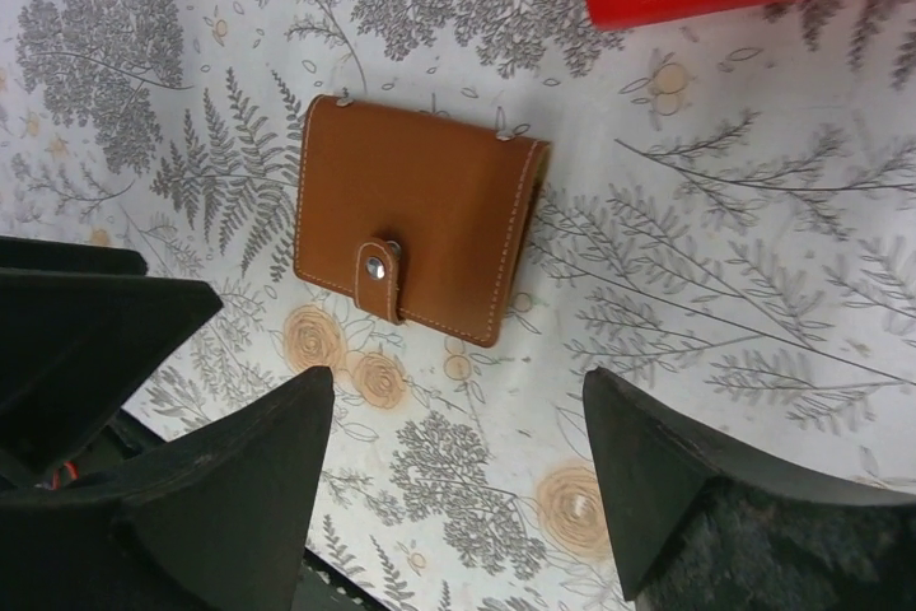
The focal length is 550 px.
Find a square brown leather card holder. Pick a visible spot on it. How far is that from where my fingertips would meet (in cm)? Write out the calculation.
Where the fingertips would meet: pixel (457, 379), depth ≈ 14.9 cm
Square brown leather card holder: pixel (420, 183), depth ≈ 21.2 cm
Forward = object depth - fingertip depth = 21.2 - 14.9 = 6.3 cm
Right of the fingertips ≈ -1.5 cm
Down from the fingertips ≈ -6.7 cm
Total distance = √(forward² + right² + down²) = √(6.3² + (-1.5)² + (-6.7)²) = 9.3 cm
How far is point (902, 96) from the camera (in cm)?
15.5
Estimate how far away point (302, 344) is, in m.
0.28
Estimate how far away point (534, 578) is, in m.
0.24
